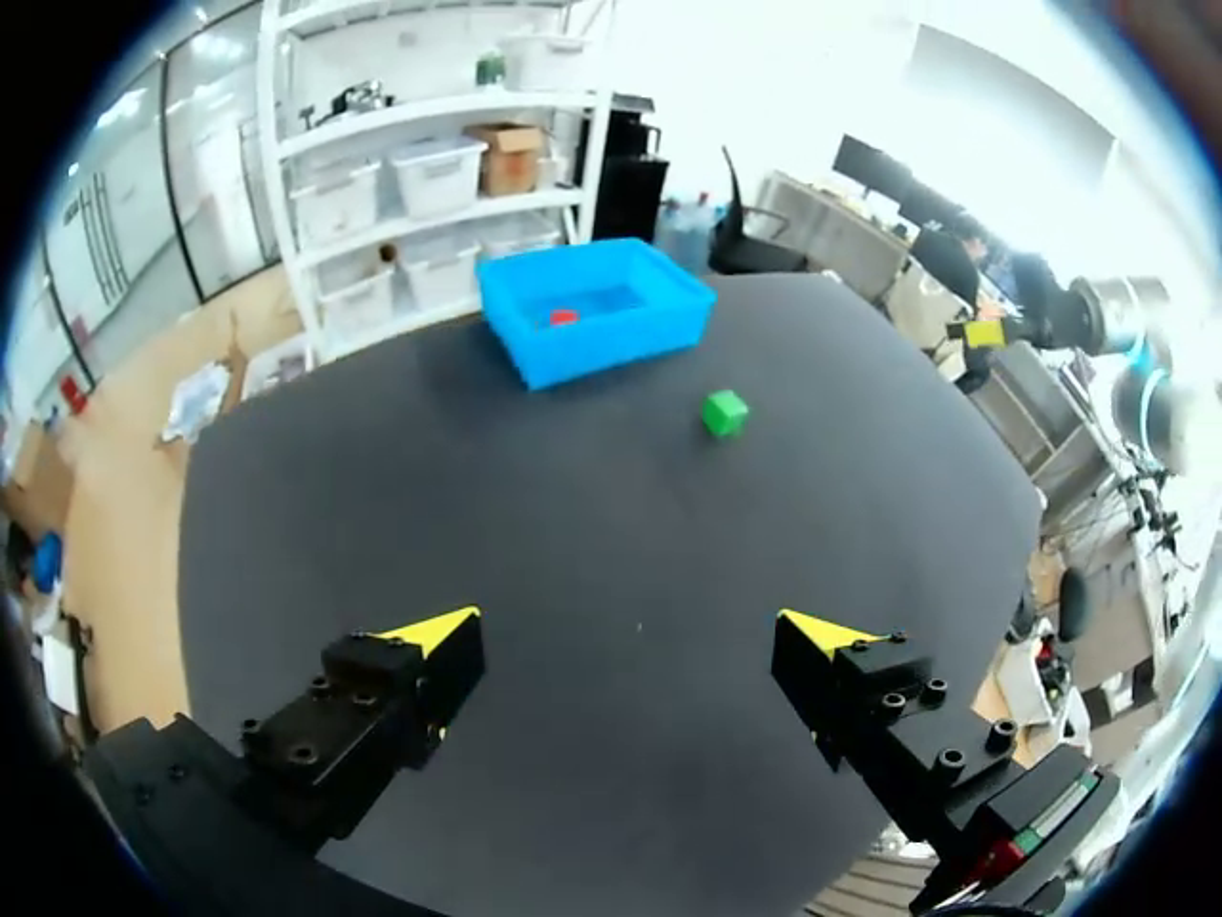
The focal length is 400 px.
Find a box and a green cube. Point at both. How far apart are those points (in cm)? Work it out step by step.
Box: at (594, 335), depth: about 36.9 cm
Green cube: at (722, 409), depth: about 37.2 cm
Difference across the image: about 14.1 cm
Depth difference = 37.2 - 36.9 = 0.3 cm
Straight-line distance = sqrt(difference across the image^2 + depth difference^2) = sqrt(14.1^2 + 0.3^2) = 14.1 cm
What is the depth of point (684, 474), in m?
0.35
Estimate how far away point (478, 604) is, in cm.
25.8
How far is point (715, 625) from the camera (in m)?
0.28
